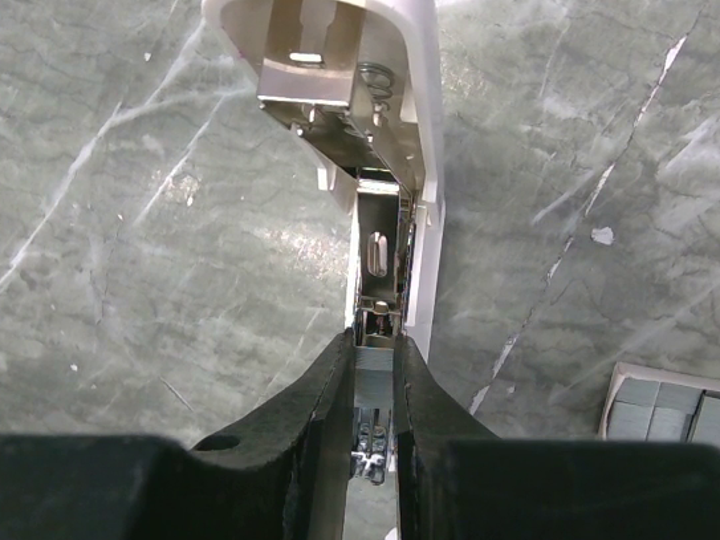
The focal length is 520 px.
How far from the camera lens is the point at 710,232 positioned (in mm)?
157

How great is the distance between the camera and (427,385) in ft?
0.340

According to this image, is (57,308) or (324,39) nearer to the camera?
(324,39)

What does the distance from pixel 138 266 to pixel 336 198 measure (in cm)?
10.4

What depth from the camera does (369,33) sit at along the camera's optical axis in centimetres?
8.0

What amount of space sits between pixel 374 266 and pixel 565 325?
75 millimetres

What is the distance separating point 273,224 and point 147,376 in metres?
0.083

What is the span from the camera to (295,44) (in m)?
0.079

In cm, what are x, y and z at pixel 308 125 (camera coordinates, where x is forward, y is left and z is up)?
(9.2, 0.9, 2.5)

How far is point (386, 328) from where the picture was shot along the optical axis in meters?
0.152

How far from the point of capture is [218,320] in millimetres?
200

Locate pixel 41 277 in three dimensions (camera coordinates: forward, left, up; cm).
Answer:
(21.3, 12.6, -0.3)

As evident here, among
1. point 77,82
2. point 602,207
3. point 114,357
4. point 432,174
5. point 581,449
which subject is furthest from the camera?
point 114,357

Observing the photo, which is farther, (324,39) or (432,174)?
(432,174)

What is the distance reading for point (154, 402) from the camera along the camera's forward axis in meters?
0.214

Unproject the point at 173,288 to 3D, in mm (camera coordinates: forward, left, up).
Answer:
(202, 70, -7)

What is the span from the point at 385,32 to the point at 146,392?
0.183m

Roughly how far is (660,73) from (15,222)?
0.771ft

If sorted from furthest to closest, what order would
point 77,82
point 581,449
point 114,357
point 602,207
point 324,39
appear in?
point 114,357 > point 77,82 > point 602,207 > point 324,39 > point 581,449

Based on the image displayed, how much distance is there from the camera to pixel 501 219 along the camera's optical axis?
0.558 ft

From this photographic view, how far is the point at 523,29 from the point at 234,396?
6.47 inches

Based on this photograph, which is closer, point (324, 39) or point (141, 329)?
point (324, 39)

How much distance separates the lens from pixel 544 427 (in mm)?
181
